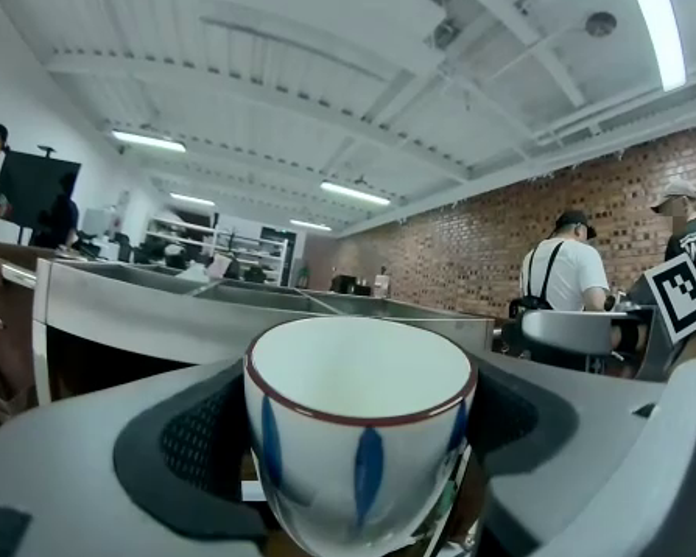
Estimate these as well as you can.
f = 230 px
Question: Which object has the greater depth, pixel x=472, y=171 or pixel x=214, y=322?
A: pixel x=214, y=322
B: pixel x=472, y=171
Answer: B: pixel x=472, y=171

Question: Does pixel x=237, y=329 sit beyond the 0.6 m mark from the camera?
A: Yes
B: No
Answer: B: No

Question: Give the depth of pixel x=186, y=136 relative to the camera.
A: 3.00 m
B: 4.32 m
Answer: A: 3.00 m

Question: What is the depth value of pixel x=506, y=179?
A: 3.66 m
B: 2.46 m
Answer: B: 2.46 m

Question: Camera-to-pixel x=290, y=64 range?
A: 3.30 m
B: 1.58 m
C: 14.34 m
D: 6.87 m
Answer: B: 1.58 m

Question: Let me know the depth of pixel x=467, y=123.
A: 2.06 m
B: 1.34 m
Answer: A: 2.06 m

